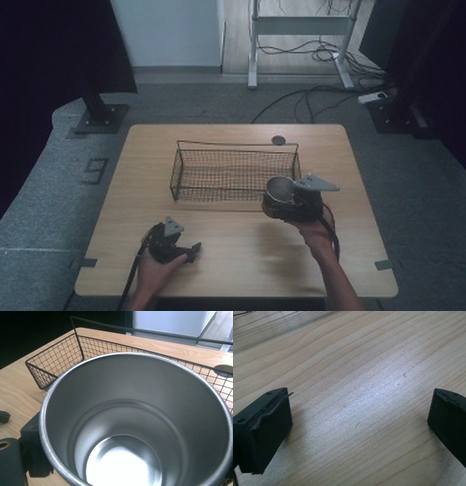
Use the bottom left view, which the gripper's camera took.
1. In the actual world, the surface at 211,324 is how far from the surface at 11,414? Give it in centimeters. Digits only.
240.2
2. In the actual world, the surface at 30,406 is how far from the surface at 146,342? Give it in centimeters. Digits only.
37.0
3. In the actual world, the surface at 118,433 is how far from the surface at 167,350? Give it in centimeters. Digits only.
38.1
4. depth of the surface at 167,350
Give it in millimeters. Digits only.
435
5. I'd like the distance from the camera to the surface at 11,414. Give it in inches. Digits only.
12.8
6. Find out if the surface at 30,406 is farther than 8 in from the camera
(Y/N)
Y
